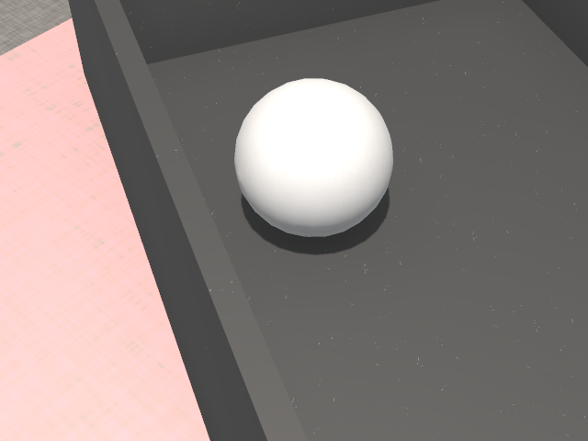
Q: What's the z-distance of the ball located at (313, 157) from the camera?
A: About 34.2cm.
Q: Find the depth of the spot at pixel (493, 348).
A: About 34.8cm.
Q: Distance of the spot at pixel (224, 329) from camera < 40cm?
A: Yes.
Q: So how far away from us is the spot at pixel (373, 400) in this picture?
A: About 33.2cm.
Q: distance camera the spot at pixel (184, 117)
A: About 44.4cm.
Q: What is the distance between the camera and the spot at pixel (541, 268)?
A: About 37.6cm.
